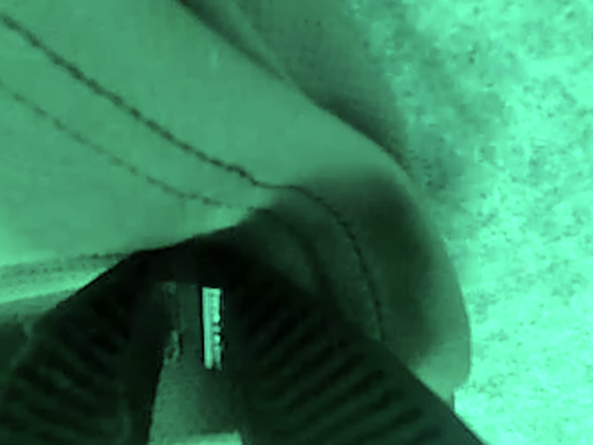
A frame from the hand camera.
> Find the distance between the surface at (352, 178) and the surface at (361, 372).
2.7 cm
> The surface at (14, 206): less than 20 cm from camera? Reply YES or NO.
YES
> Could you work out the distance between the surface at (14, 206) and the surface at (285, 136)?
4.0 cm
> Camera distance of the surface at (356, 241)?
12.2 cm
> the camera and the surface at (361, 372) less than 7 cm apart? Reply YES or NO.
NO
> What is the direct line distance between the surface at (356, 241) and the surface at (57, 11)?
5.5 cm
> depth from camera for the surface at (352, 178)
11.2 cm
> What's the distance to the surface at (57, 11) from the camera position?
9.2 cm
